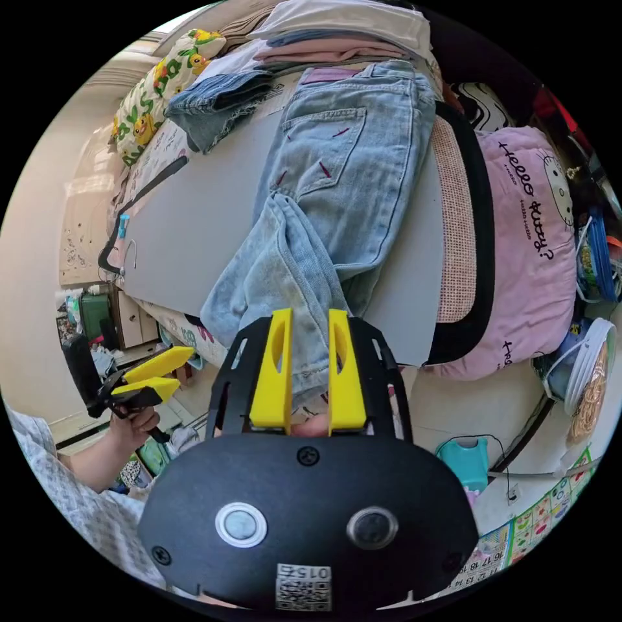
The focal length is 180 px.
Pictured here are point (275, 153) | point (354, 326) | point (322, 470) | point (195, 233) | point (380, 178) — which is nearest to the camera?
point (322, 470)

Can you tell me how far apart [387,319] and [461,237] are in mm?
136

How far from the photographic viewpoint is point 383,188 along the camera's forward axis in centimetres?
15.0

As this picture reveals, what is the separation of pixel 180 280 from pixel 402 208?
1.553 feet

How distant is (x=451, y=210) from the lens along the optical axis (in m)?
0.154

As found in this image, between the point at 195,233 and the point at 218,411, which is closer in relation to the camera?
the point at 218,411

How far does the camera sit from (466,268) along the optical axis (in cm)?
16.3

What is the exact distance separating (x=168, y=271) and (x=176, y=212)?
0.162 meters

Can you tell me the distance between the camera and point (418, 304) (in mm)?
177

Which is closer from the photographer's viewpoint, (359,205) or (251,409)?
(251,409)

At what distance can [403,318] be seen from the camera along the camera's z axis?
0.612ft

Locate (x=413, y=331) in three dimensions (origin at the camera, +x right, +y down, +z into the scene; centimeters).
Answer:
(11.6, 1.8, 18.4)

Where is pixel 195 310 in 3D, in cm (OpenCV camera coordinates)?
(-25.4, -1.2, 36.2)

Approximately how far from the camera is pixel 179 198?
13.83 inches

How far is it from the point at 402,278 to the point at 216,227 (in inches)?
12.69

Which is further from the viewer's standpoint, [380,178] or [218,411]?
[380,178]

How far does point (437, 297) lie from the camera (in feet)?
0.547

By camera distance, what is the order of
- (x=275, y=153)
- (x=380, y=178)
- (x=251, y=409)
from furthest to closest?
(x=275, y=153) > (x=380, y=178) > (x=251, y=409)

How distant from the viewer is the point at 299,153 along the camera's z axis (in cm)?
16.8

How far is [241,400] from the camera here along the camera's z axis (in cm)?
6.5

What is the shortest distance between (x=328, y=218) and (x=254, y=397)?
179mm

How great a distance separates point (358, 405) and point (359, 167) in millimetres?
207

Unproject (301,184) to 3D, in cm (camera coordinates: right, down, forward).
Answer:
(-0.8, -14.6, 17.4)
